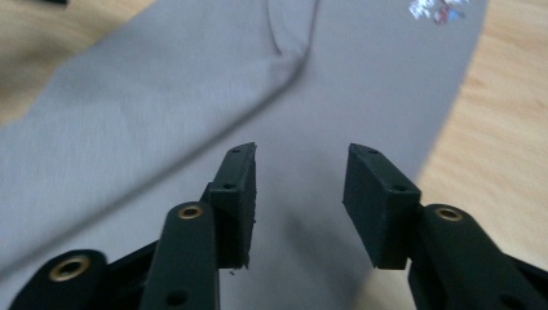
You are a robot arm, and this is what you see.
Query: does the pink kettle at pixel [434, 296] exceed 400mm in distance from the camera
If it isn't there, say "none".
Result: none
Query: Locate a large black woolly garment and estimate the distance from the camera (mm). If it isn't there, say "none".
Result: none
